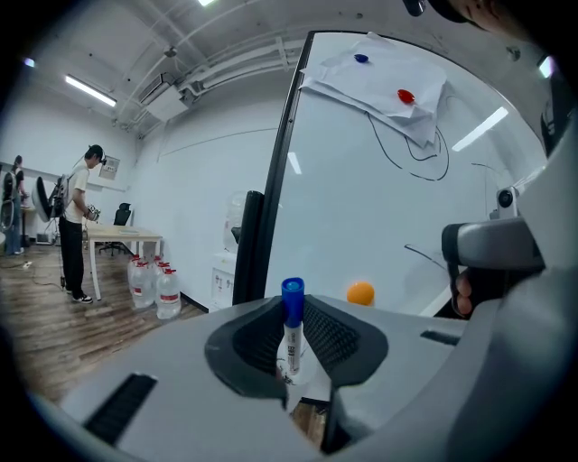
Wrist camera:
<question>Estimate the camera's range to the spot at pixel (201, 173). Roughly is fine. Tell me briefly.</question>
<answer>Estimated at 1.4 meters.</answer>
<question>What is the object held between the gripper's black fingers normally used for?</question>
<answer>It is normally used for writing or drawing.</answer>
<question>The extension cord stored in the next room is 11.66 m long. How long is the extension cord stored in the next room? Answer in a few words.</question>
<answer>11.66 m</answer>
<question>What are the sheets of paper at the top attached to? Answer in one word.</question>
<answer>Whiteboard</answer>
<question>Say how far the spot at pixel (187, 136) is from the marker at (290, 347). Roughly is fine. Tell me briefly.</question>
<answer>Around 2.8 meters, point to point.</answer>
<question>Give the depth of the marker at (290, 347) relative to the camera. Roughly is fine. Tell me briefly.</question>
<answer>Maybe 0.1 meters.</answer>
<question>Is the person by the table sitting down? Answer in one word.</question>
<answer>No</answer>
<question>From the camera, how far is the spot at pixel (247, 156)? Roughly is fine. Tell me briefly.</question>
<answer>Roughly 1.3 meters.</answer>
